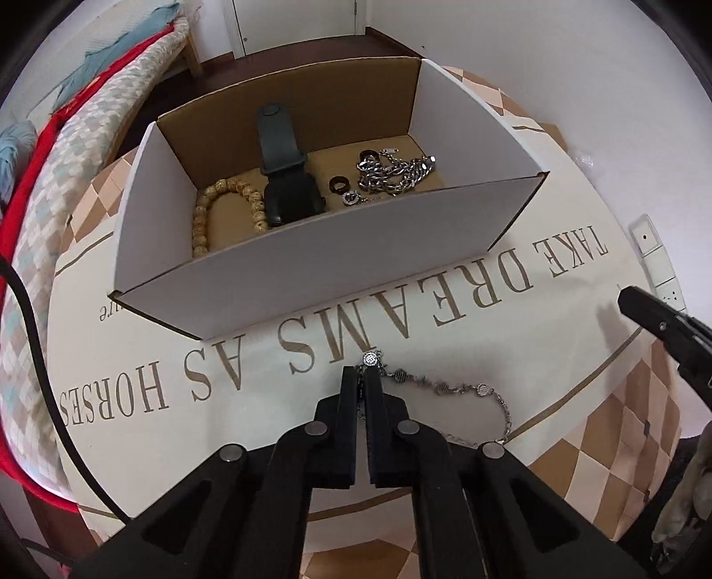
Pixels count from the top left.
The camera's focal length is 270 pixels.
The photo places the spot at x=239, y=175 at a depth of 0.169 metres.
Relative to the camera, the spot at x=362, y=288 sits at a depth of 0.139 metres.
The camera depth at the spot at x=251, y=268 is 0.087 metres.
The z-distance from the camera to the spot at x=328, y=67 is 0.117 metres.
